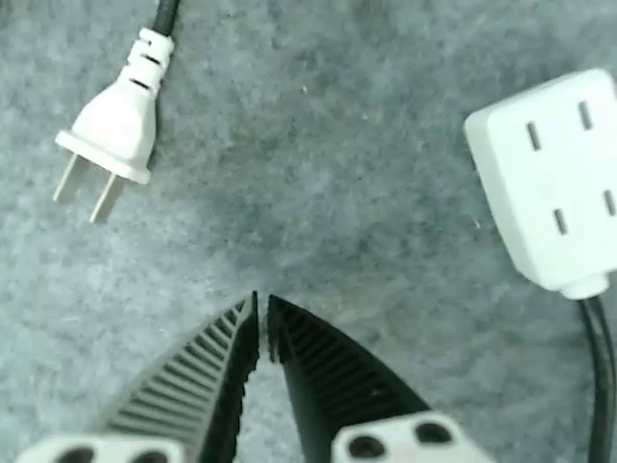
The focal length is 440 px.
closest between the white socket block at [554, 203] and the spot at [101, 313] = the white socket block at [554, 203]
the spot at [354, 25] observed depth = 4.1 inches
the spot at [532, 312] distance from viewpoint = 4.7 inches
the spot at [550, 302] distance from viewpoint = 4.7 inches
Euclidean distance the spot at [97, 341] to the white socket block at [554, 203] = 4.9 inches
the spot at [539, 291] depth value = 4.7 inches
